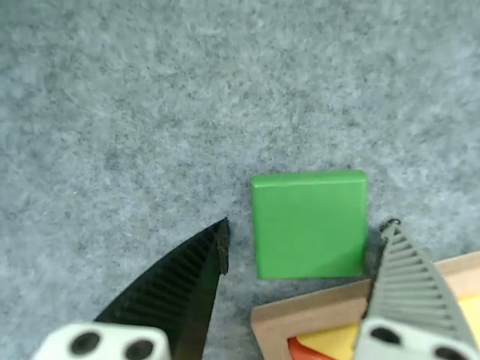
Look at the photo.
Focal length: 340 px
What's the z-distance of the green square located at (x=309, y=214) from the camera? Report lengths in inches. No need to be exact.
4 inches.
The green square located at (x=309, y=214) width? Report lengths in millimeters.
35 millimeters.
